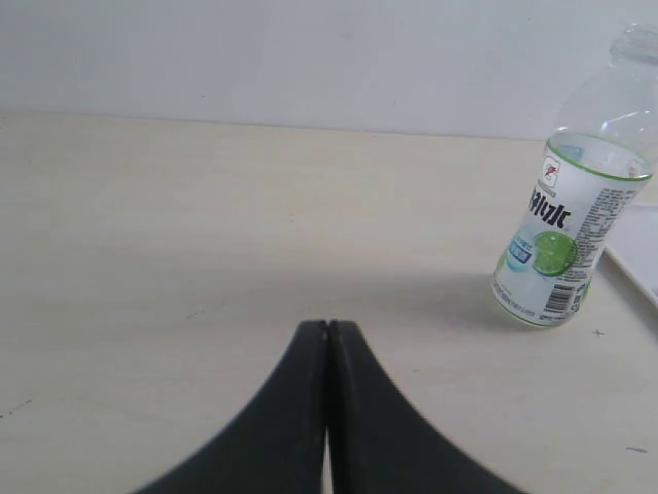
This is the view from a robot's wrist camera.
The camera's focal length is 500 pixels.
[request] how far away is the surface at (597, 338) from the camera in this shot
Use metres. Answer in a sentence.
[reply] The z-distance from the camera to the surface at (597, 338) is 0.406 metres.
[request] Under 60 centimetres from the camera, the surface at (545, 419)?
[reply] Yes
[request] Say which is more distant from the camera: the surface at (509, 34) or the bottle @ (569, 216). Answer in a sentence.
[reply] Out of the surface at (509, 34) and the bottle @ (569, 216), the one further from the camera is the surface at (509, 34).
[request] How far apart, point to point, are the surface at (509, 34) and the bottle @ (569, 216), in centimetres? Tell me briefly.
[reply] Straight-line distance, the surface at (509, 34) to the bottle @ (569, 216): 37.6 centimetres.
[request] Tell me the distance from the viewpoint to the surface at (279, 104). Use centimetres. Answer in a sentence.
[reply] From the viewpoint of this photo, the surface at (279, 104) is 67.3 centimetres away.
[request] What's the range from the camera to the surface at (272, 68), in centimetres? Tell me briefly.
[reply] The surface at (272, 68) sits 64.3 centimetres from the camera.
